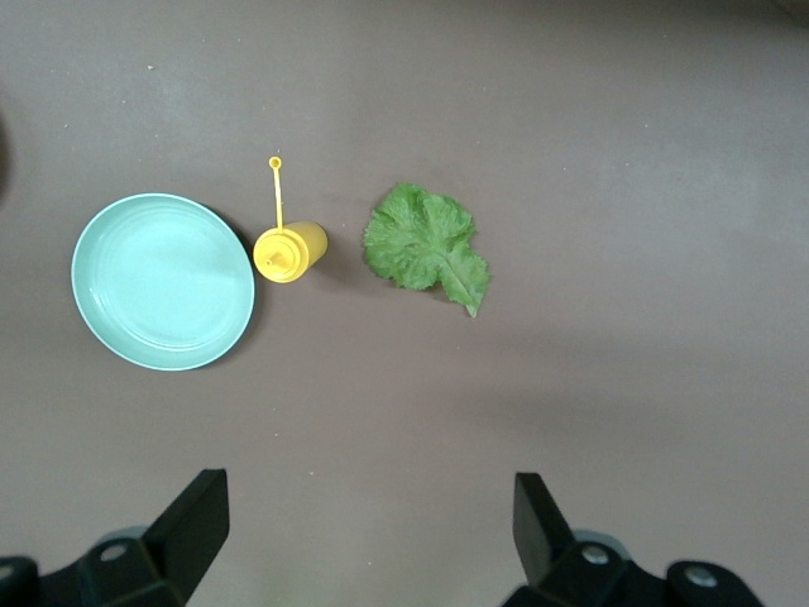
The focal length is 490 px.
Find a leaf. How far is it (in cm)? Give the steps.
Location: (420, 230)
Edges: (370, 220), (485, 266)
Size in pixels = √((485 − 370)² + (266 − 220)²) = 124 px
Actual size ≈ 13.8 cm
Distance from the camera = focal length × actual size ÷ size in pixels = 490 × 13.8 ÷ 124 = 54.5 cm
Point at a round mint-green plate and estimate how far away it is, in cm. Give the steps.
Location: (161, 272)
Edges: (72, 282), (253, 282)
Size in pixels = 253 − 72 = 181 px
Actual size ≈ 19.9 cm
Distance from the camera = focal length × actual size ÷ size in pixels = 490 × 19.9 ÷ 181 = 53.9 cm
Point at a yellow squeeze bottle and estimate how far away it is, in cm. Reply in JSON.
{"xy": [287, 249], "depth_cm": 40.0}
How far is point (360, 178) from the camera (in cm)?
54.3
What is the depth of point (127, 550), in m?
0.108
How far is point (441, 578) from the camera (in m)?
0.647
